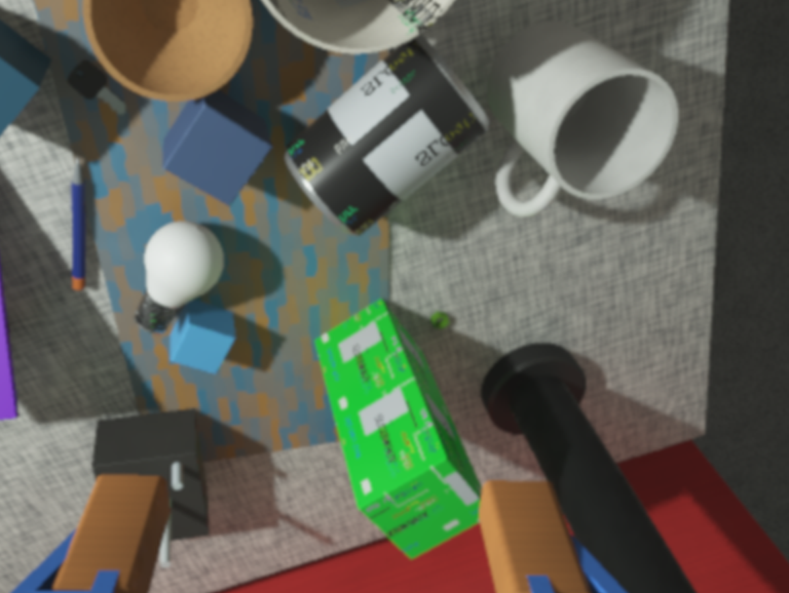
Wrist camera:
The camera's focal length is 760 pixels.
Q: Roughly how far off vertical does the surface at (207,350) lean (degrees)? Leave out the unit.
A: 90
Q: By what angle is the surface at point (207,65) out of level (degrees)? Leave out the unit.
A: 62
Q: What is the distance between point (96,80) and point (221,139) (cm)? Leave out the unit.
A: 8.6
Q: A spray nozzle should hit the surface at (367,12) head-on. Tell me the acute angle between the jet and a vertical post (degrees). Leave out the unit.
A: 90
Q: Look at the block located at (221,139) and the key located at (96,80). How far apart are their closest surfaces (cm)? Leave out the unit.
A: 2.8
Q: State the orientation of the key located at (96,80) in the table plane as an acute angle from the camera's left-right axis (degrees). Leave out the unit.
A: 51
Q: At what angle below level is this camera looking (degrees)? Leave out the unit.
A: 54
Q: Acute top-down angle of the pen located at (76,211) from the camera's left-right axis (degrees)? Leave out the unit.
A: 77
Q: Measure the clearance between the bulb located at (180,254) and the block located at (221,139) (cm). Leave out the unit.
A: 3.2
